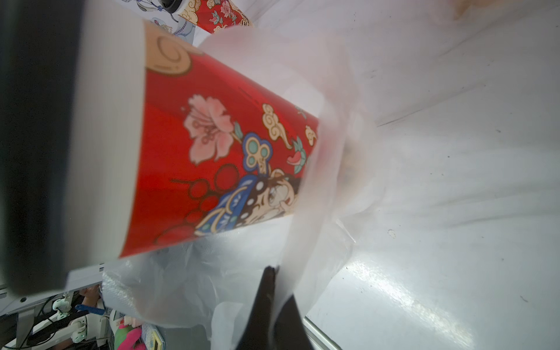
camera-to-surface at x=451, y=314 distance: 21.1 centimeters
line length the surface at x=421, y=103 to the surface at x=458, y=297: 20.4 centimeters
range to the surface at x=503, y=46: 19.7 centimeters
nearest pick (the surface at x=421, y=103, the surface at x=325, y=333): The surface at x=421, y=103
